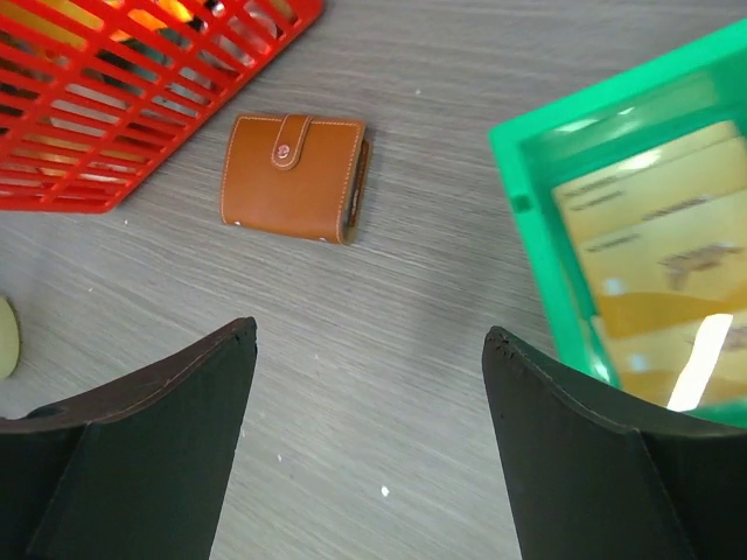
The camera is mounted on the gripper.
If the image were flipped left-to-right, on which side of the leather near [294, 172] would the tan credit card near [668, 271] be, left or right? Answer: Left.
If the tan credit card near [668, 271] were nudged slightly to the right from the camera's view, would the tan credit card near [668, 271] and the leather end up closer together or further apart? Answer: Further apart.
